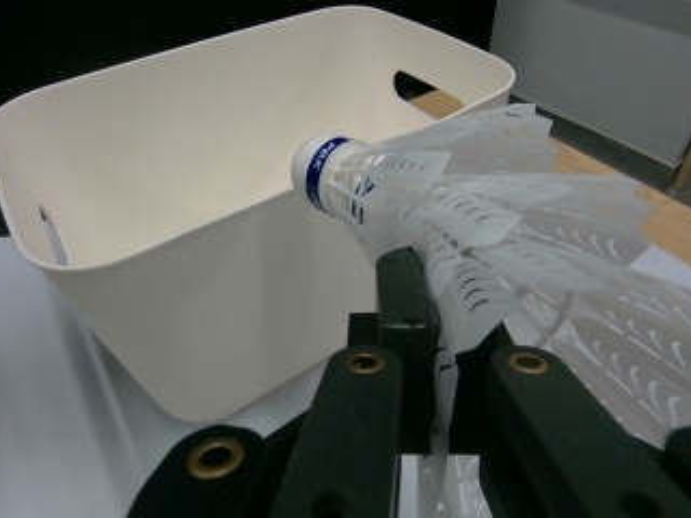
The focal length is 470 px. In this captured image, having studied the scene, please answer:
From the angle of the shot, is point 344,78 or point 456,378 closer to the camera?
point 456,378

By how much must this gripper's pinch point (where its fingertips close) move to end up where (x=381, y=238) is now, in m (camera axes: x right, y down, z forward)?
(-0.008, -0.011, 0.005)

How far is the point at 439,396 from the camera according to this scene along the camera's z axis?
81 mm

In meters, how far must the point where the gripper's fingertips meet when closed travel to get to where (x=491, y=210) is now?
0.03

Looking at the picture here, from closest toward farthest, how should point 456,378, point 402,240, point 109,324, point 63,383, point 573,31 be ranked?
point 456,378 → point 402,240 → point 109,324 → point 63,383 → point 573,31

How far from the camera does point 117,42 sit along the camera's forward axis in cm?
83.4

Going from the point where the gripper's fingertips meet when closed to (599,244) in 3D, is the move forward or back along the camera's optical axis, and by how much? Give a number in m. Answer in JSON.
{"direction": "forward", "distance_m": 0.018}

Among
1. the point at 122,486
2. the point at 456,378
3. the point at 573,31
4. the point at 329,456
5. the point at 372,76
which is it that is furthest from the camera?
the point at 573,31

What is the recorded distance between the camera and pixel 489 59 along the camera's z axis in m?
0.27

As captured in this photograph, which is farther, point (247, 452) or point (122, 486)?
point (122, 486)

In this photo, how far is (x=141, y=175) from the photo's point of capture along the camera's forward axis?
341 mm

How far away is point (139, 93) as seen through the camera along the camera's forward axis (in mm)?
314

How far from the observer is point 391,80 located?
1.187 feet

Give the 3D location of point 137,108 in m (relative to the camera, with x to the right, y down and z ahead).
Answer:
(-0.136, -0.099, 0.317)

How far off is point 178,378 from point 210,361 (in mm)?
19

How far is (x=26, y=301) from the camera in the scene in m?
0.37

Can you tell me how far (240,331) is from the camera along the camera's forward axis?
0.24 meters

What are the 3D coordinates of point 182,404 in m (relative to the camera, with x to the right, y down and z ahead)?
(-0.088, 0.080, 0.263)

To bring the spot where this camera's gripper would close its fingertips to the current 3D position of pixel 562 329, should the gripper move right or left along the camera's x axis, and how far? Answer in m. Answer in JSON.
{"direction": "right", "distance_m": 0.034}

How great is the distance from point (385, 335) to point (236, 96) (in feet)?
1.03

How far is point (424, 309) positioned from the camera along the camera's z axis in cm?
8.3

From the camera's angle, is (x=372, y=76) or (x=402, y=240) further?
(x=372, y=76)

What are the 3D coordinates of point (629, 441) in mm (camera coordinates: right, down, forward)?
(33, 21, 52)

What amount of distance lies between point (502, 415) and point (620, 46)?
1.50 metres

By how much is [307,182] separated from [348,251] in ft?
0.32

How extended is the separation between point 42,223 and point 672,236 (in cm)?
45.4

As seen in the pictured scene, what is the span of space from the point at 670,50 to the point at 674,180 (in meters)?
0.37
